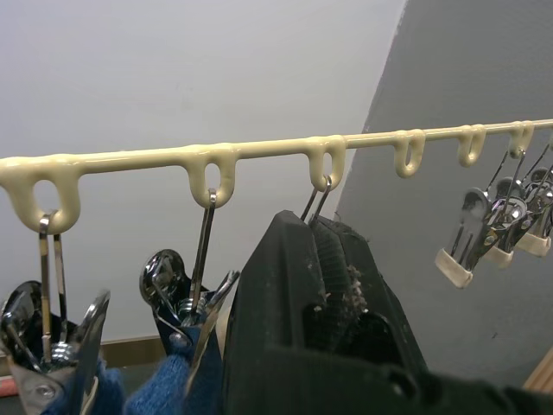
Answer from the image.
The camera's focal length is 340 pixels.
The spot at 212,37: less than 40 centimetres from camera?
nope
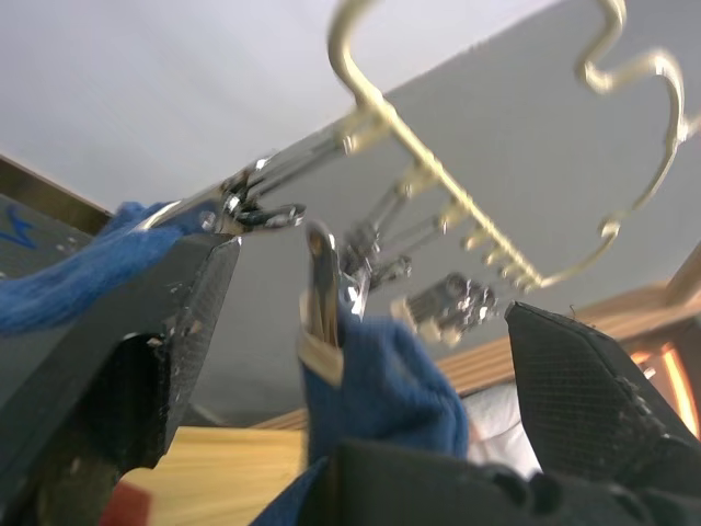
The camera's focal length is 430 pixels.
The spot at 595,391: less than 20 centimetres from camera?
yep
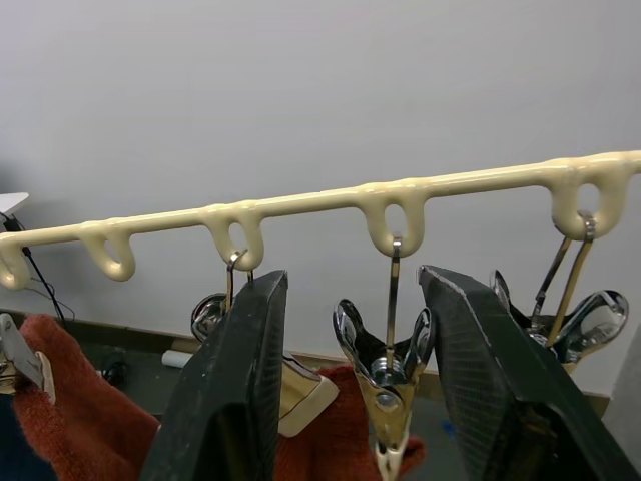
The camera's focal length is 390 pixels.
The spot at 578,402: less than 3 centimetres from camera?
nope
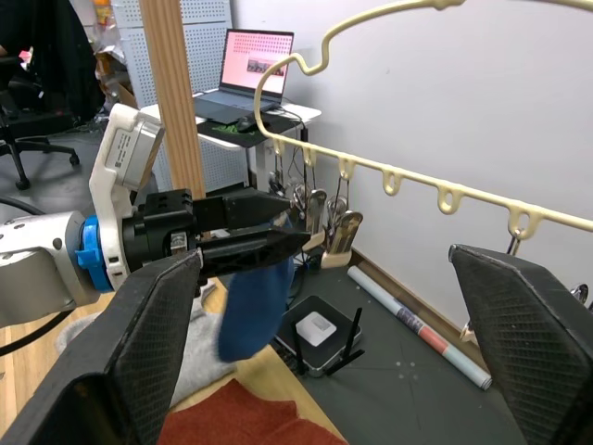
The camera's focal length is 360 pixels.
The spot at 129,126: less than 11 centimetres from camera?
nope
